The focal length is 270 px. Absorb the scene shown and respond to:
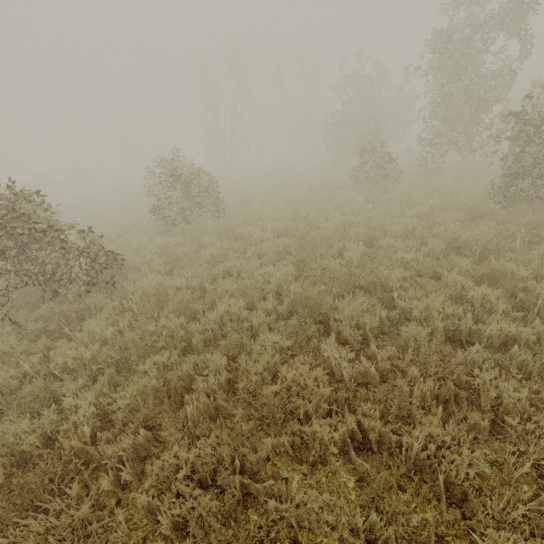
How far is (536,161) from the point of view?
7457mm

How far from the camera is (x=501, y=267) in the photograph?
4691 millimetres

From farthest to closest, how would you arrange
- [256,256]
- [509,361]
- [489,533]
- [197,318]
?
[256,256] → [197,318] → [509,361] → [489,533]

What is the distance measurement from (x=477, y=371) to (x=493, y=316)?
1396mm

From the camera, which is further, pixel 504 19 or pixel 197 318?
pixel 504 19

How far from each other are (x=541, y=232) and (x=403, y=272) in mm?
3705

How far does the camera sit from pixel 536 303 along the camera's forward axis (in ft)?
14.2

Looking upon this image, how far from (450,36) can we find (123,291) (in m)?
15.6

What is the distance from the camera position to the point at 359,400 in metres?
3.34

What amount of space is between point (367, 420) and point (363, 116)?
77.3 feet

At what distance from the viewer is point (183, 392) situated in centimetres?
372

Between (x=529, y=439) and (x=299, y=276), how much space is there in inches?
174

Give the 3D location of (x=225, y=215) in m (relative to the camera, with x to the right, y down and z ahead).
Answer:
(-1.86, -2.26, 10.90)

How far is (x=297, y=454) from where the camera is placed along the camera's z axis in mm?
2867

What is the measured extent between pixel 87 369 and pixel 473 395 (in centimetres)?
529

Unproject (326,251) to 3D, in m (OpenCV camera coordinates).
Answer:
(1.40, -0.53, 6.93)

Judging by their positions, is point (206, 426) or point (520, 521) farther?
point (206, 426)

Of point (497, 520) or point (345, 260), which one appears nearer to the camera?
point (497, 520)

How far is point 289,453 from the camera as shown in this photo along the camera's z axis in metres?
2.87

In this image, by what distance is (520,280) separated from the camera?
4.52m

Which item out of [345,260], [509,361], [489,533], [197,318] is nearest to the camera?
[489,533]

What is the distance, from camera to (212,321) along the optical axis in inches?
185

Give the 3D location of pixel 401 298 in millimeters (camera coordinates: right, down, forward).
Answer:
(2271, 469, 4766)
